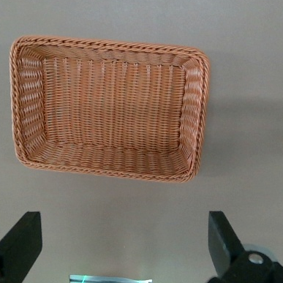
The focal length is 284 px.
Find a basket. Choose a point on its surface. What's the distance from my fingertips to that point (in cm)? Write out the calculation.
Where the fingertips would meet: pixel (125, 217), depth ≈ 16.4 cm
Basket: pixel (108, 108), depth ≈ 55.5 cm
Forward = object depth − fingertip depth = 55.5 − 16.4 = 39.1 cm
Right of the fingertips ≈ -5.8 cm
Down from the fingertips ≈ -6.6 cm
Distance = √(forward² + right² + down²) = √(39.1² + (-5.8)² + (-6.6)²) = 40.1 cm
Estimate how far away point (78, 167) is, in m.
0.52
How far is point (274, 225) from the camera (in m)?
0.60
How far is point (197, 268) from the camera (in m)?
0.63
